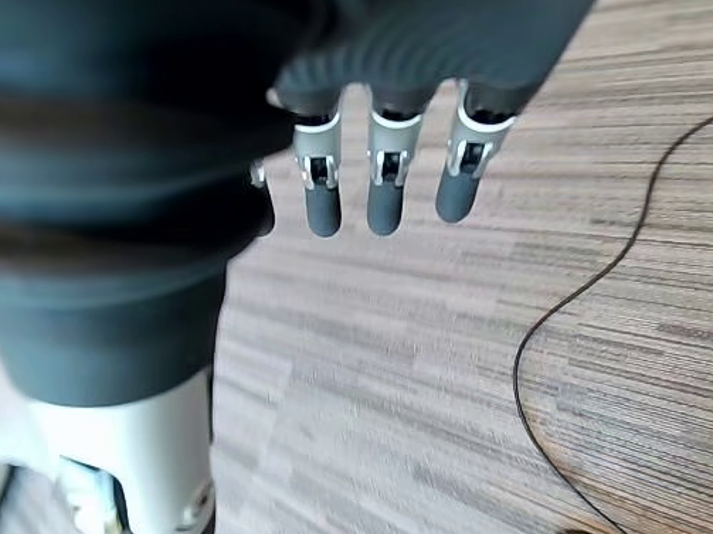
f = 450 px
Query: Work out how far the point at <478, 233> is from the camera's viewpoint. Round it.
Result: 76 centimeters
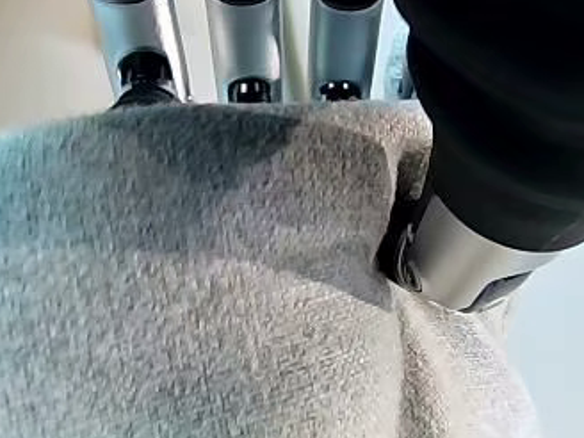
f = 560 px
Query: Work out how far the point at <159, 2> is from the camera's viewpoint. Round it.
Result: 13 centimeters
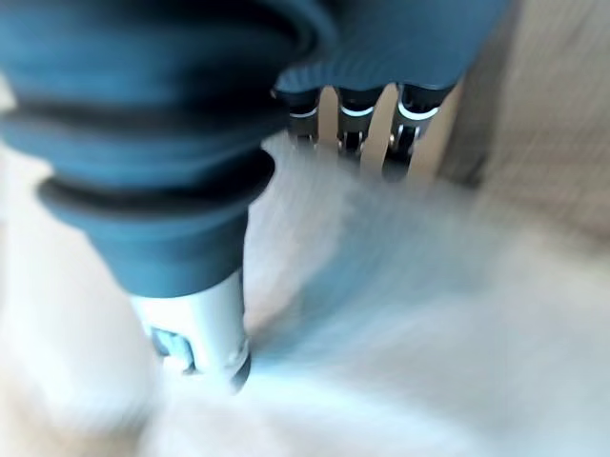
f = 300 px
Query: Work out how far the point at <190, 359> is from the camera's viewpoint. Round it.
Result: 8 centimeters
